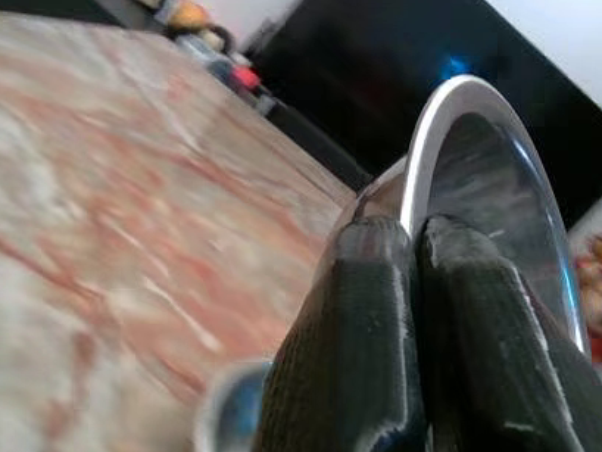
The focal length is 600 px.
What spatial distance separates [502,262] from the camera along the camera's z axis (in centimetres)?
7.4

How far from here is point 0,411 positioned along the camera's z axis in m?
0.28

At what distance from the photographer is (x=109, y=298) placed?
1.313 feet

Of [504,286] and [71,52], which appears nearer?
[504,286]

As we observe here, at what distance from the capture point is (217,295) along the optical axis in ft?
1.61

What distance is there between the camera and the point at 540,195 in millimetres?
187

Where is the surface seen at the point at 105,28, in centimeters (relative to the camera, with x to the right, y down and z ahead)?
(-30.0, -30.5, 94.1)

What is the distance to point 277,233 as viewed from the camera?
690 millimetres

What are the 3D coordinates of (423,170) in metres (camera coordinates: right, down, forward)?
(0.022, -0.010, 0.105)

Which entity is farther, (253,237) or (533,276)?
(253,237)

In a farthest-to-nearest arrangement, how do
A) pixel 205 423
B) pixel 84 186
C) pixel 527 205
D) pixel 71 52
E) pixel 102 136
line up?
1. pixel 71 52
2. pixel 102 136
3. pixel 84 186
4. pixel 205 423
5. pixel 527 205

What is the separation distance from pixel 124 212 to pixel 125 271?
3.13 inches

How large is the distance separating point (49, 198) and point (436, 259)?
0.42m

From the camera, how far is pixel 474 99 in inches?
5.86

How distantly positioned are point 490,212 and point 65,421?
22.7 cm

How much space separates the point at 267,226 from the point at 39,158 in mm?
268

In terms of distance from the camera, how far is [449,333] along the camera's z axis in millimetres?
67

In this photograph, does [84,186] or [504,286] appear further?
[84,186]

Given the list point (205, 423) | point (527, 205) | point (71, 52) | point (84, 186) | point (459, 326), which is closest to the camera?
point (459, 326)

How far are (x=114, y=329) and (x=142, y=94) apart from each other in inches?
18.76

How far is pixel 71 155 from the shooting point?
0.52 m

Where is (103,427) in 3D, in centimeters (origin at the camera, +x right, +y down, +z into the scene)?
(-9.7, 9.9, 31.1)

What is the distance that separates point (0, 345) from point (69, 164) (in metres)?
0.22
